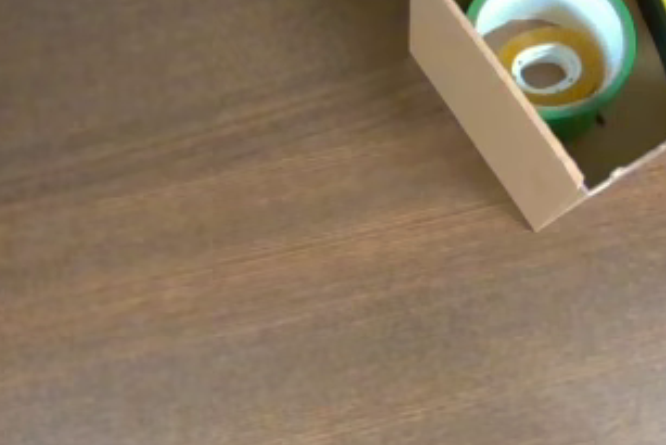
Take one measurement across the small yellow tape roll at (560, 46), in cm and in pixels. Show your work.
Real size: about 4.8 cm
Opposite edges: (538, 29), (575, 103)
Size in the image = sqrt((575 - 538)^2 + (103 - 29)^2) = 83 px
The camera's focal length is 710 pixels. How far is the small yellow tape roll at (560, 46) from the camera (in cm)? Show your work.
Distance from the camera = focal length * real size / size in the image = 710 * 4.8 / 83 = 41.1 cm
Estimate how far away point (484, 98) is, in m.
0.360
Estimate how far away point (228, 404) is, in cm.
39.7
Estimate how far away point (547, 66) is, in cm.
41.6
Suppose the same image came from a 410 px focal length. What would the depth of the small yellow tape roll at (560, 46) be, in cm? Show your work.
Distance from the camera = focal length * real size / size in the image = 410 * 4.8 / 83 = 23.7 cm
